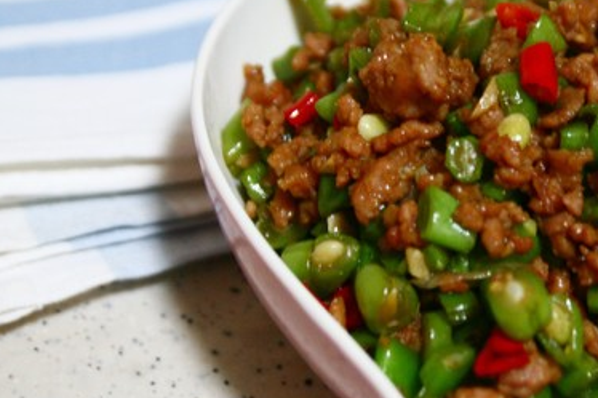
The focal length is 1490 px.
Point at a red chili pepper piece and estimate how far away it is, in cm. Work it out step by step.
Location: (539, 72)
Opposite edges: (534, 43), (544, 101)
Size in the image = √((544 - 534)² + (101 - 43)²) = 59 px
Physical size ≈ 1.3 cm
Distance from the camera = focal length × physical size / size in the image = 1490 × 1.3 / 59 = 32.8 cm
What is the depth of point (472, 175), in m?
0.326
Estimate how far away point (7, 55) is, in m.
0.399
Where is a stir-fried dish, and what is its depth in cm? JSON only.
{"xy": [581, 197], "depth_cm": 32.0}
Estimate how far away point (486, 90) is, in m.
0.330
